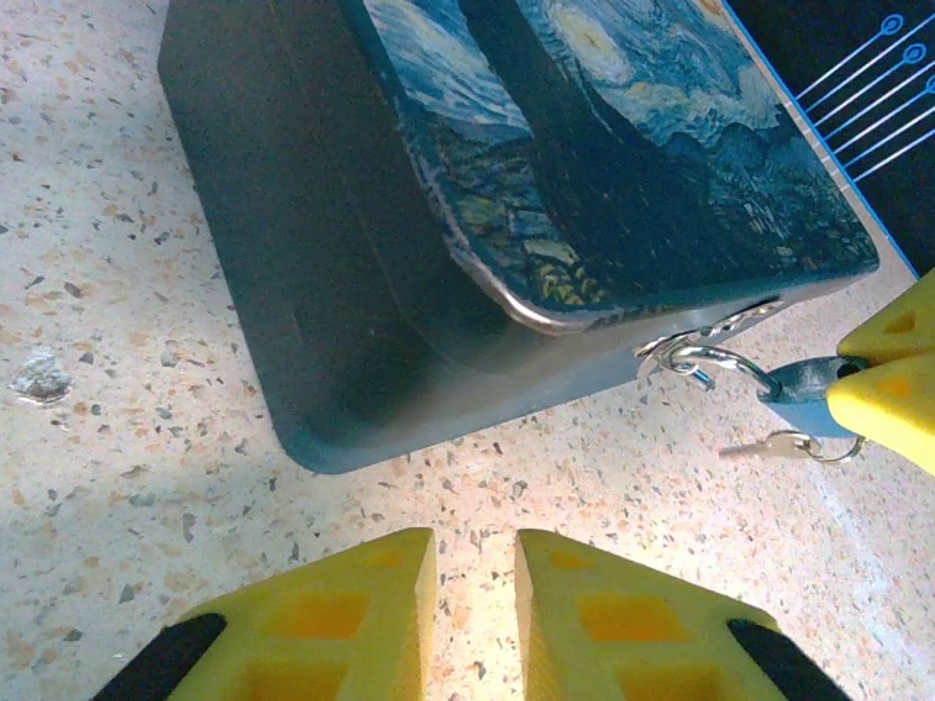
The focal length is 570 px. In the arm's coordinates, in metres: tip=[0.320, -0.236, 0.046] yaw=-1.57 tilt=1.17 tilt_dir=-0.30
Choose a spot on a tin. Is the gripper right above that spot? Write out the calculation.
Tin: pixel (336, 249)
Where the gripper would land: (379, 594)
Offset right in the picture ≈ -0.036 m
Offset up in the picture ≈ 0.037 m
Picture right, in the arm's axes = (cos(yaw), sin(yaw)) = (cos(-1.57), sin(-1.57)) = (0.001, -1.000)
Picture up, in the arm's axes = (-sin(yaw), cos(yaw)) = (1.000, 0.001)
Move = offset right × picture right + offset up × picture up = -0.036 × (0.001, -1.000) + 0.037 × (1.000, 0.001) = (0.037, 0.036) m
New position = tip + move = (0.320, -0.236) + (0.037, 0.036) = (0.357, -0.200) m
Distance to move = √(0.037² + 0.036²) = 0.052 m
Lined up (within 0.02 m)? 0.052 ≥ 0.02, so no
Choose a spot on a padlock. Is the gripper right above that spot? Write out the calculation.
Padlock: pixel (802, 383)
Where the gripper would land: (379, 594)
Offset right in the picture ≈ 0.075 m
Offset up in the picture ≈ 0.045 m
Picture right, in the arm's axes = (cos(yaw), sin(yaw)) = (cos(-1.57), sin(-1.57)) = (0.001, -1.000)
Picture up, in the arm's axes = (-sin(yaw), cos(yaw)) = (1.000, 0.001)
Move = offset right × picture right + offset up × picture up = 0.075 × (0.001, -1.000) + 0.045 × (1.000, 0.001) = (0.045, -0.075) m
New position = tip + move = (0.320, -0.236) + (0.045, -0.075) = (0.365, -0.311) m
Distance to move = √(0.045² + (-0.075)²) = 0.087 m
Lined up (within 0.02 m)? 0.087 ≥ 0.02, so no
